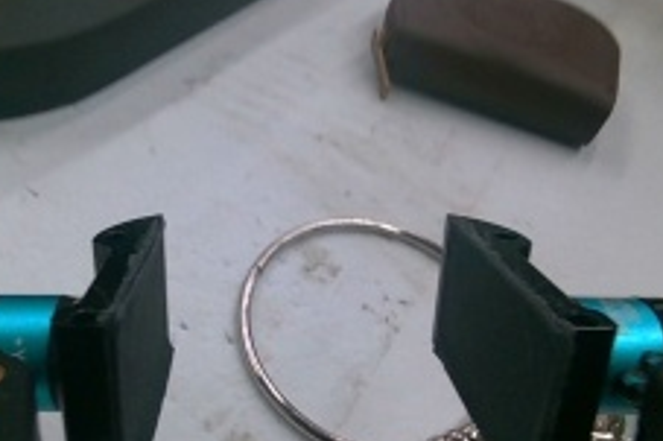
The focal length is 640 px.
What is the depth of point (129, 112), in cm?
24.6
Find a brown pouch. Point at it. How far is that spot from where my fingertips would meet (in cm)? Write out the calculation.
Where the fingertips would meet: pixel (302, 302), depth ≈ 11.4 cm
Brown pouch: pixel (486, 45), depth ≈ 26.6 cm
Forward = object depth - fingertip depth = 26.6 - 11.4 = 15.2 cm
Right of the fingertips ≈ 9.0 cm
Down from the fingertips ≈ -9.8 cm
Distance = √(forward² + right² + down²) = √(15.2² + 9.0² + (-9.8)²) = 20.2 cm
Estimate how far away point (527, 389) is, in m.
0.083
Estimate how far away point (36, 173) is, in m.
0.216
